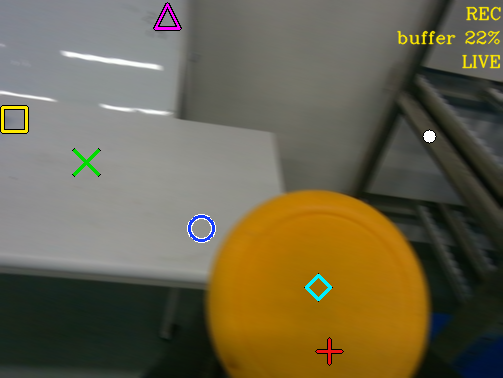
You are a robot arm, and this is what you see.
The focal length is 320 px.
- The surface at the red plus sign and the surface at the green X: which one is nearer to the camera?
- Looking at the surface at the red plus sign and the surface at the green X, the camera sits closer to the surface at the red plus sign.
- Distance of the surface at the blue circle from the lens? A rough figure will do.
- Looking through the camera, the surface at the blue circle is about 51 cm away.
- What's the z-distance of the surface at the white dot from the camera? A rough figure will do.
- The estimated depth of the surface at the white dot from the camera is 82 cm.
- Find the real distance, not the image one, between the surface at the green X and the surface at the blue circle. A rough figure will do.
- The real-world distance between the surface at the green X and the surface at the blue circle is approximately 27 cm.
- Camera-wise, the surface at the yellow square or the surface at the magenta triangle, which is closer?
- Between the surface at the magenta triangle and the surface at the yellow square, the nearer to the camera turns out to be the surface at the yellow square.
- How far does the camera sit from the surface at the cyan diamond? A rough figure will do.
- The depth of the surface at the cyan diamond is 6 cm.
